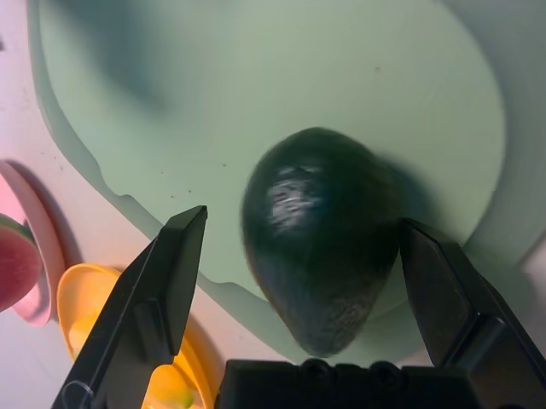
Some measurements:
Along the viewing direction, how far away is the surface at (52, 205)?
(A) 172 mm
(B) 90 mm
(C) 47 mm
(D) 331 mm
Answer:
(D) 331 mm
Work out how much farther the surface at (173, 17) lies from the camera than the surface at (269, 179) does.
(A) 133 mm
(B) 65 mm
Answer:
(B) 65 mm
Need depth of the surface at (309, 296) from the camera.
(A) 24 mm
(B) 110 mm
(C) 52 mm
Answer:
(B) 110 mm
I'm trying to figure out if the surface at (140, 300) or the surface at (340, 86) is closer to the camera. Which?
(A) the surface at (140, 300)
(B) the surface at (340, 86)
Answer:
(A) the surface at (140, 300)
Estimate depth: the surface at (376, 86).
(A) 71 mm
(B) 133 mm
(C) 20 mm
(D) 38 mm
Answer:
(B) 133 mm
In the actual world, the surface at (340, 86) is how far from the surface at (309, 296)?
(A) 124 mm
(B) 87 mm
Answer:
(B) 87 mm
